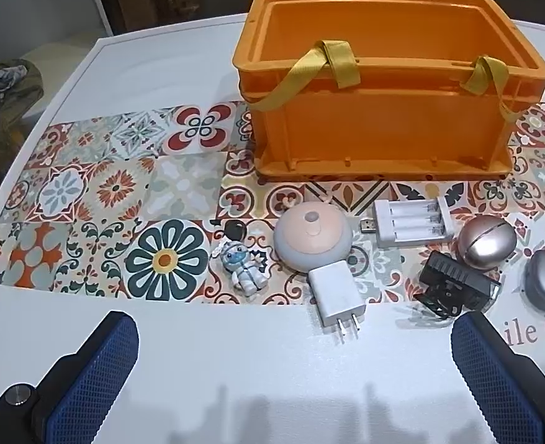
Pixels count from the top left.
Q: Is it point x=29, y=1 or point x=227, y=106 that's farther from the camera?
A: Point x=29, y=1.
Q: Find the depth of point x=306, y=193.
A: ~400 mm.
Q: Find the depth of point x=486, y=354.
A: ~85 mm.
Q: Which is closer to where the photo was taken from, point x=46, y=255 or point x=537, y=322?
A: Point x=537, y=322.
